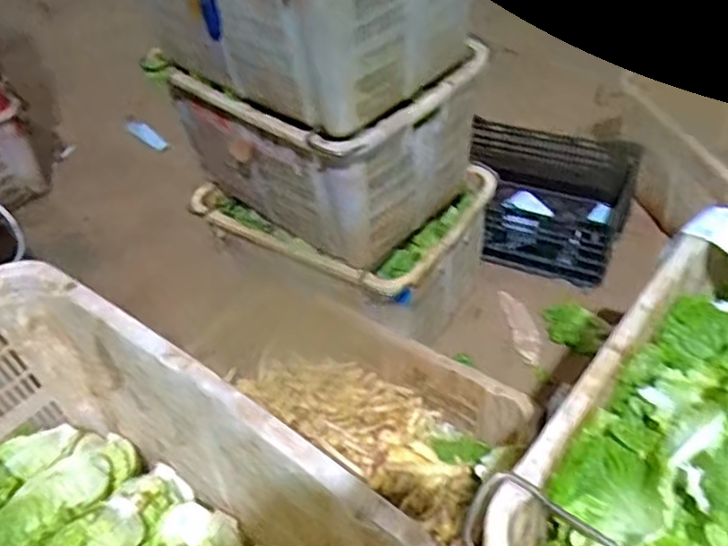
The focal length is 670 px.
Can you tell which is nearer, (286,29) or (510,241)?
(286,29)

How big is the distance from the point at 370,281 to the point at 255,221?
0.445 m

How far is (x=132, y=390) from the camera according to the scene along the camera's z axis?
2.765 feet

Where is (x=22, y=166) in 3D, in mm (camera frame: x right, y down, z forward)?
(-1218, -379, 2401)

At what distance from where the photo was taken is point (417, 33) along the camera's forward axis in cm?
120.1

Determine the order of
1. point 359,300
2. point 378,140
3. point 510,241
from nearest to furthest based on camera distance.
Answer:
point 378,140 < point 359,300 < point 510,241

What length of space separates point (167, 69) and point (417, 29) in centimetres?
60.0

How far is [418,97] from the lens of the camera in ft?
4.250

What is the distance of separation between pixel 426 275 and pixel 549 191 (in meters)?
0.784

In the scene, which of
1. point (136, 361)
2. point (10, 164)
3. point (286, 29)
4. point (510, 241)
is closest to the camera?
point (136, 361)

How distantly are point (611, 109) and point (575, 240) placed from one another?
20.75 inches

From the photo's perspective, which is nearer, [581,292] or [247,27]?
[247,27]

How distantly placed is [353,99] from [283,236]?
56.1 centimetres

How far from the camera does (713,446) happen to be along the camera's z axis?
0.696m

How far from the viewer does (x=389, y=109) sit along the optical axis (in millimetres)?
1277

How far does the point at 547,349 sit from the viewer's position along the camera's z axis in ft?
5.548

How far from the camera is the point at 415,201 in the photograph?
143.5 cm

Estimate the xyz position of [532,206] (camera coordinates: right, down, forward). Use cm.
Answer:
(52.6, -20.8, 210.1)

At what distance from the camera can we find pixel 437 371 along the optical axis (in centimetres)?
130.4

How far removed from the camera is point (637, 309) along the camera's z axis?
86.1 centimetres

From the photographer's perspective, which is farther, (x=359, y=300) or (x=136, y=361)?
(x=359, y=300)

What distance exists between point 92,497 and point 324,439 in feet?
1.704

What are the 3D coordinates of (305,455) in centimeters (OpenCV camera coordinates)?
(-5.3, 16.6, 61.2)
